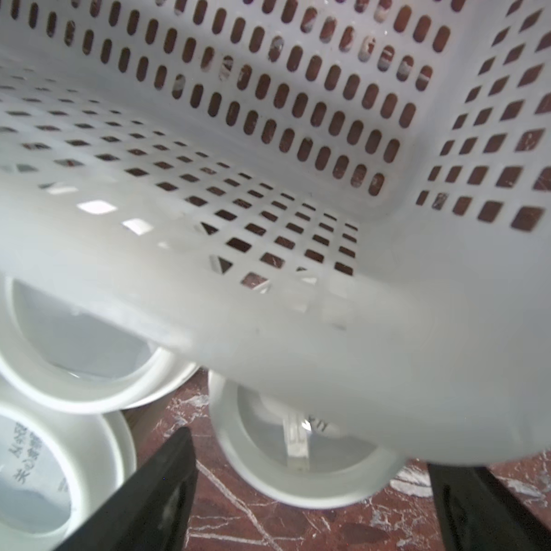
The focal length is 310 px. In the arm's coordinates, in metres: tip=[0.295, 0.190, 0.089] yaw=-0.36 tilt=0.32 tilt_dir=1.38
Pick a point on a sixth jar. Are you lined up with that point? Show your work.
Sixth jar: at (296, 453)
Going straight down, the gripper lands at: (313, 428)
Gap right in the picture: about -0.006 m
Gap up in the picture: about -0.007 m
Picture right, in the arm's axes = (cos(yaw), sin(yaw)) = (cos(-0.36), sin(-0.36)) = (0.936, -0.352)
Picture up, in the arm's axes = (-sin(yaw), cos(yaw)) = (0.352, 0.936)
Move = gap right * picture right + gap up * picture up = -0.006 * (0.936, -0.352) + (-0.007) * (0.352, 0.936) = (-0.008, -0.004) m
Target = tip + move = (0.295, 0.190) + (-0.008, -0.004) = (0.287, 0.186) m
Distance to move = sqrt((-0.008)^2 + (-0.004)^2) = 0.009 m
Lined up (within 0.02 m)? 0.009 < 0.02, so yes
